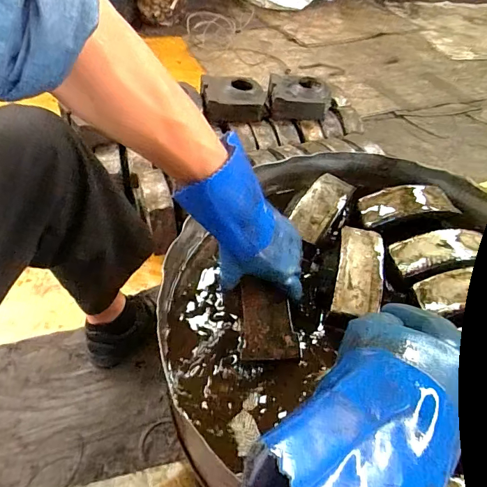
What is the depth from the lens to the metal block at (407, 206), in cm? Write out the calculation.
Edge pixels: (359, 211), (447, 197)
Physical span across the line of sight ≈ 14.3 cm
Span in the image = √((447 − 359)² + (211 − 197)²) = 89 px
Focal length ≈ 390 px
Distance from the camera = focal length × physical span ÷ span in the image = 390 × 14.3 ÷ 89 = 62.7 cm
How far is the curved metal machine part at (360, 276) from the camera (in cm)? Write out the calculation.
Edge pixels: (366, 230), (354, 316)
Physical span across the line of sight ≈ 11.9 cm
Span in the image = √((366 − 354)² + (316 − 230)²) = 87 px
Distance from the camera = focal length × physical span ÷ span in the image = 390 × 11.9 ÷ 87 = 53.3 cm
